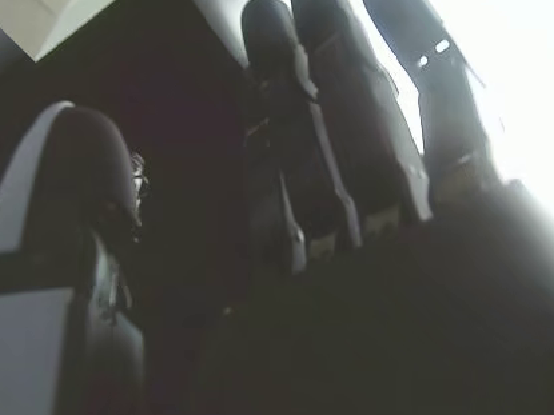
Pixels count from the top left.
Please compute the straight-line distance between pixel <212, 112> and pixel <215, 75>. In cm, please. 7.1
Please determine how far apart pixel <199, 39> and pixel <186, 87> are. In cm, please. 9.3
distance from pixel <151, 14> to pixel <91, 84> in cm? 17.4
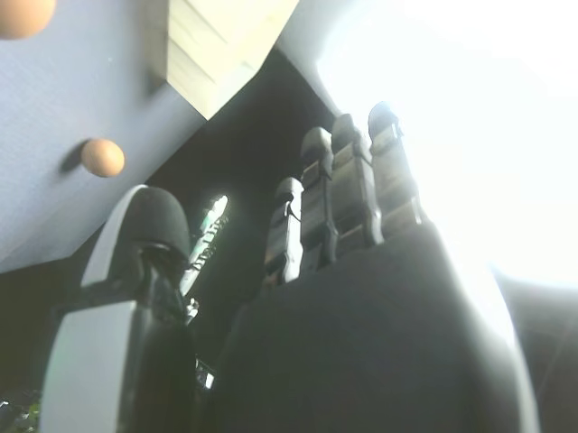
Please compute the straight-line distance between pixel <224, 22> and pixel <230, 151>. In cm, please. 64.9
Please determine how far apart pixel <219, 165> and pixel <209, 179> are. In cm, please. 5.6
distance from pixel <202, 161> to pixel <209, 127> in cm? 10.1
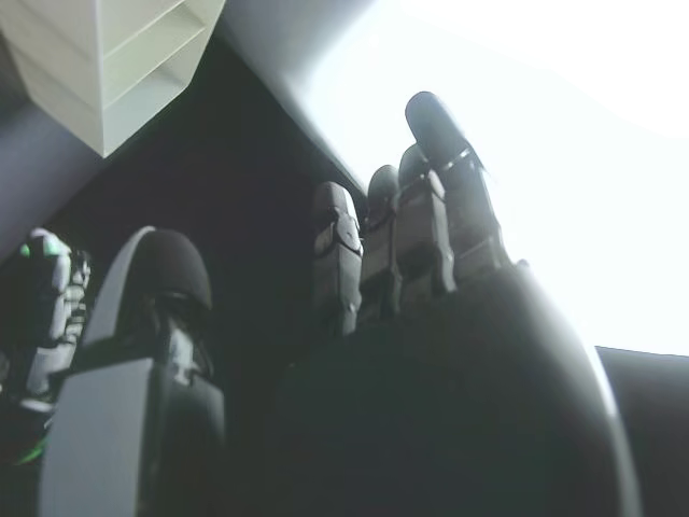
Please compute the straight-line distance between pixel <242, 127> and pixel <176, 32>. In cm, please. 47.7
Please determine how far apart pixel <121, 114> and pixel <197, 87> are. In cm, please. 44.4
distance from pixel <212, 243> to pixel <229, 67> in cm? 37.0
